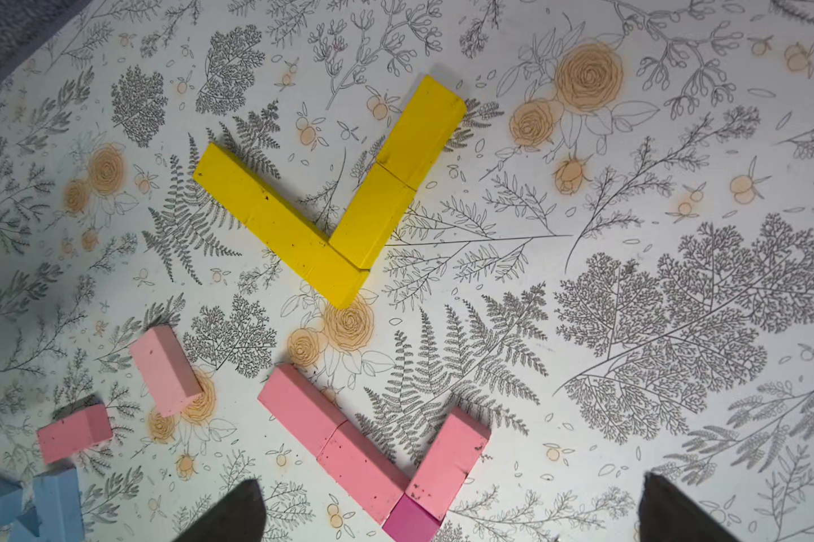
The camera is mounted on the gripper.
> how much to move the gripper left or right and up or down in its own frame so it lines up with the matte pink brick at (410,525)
2.6 cm left; 15.5 cm down
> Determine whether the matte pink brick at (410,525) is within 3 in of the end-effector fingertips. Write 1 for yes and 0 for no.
0
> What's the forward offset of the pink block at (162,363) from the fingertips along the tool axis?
17.5 cm
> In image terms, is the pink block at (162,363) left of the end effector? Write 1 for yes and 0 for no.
1
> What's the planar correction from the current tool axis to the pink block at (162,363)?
22.5 cm left; 9.7 cm down
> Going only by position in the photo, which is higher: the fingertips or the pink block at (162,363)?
the pink block at (162,363)
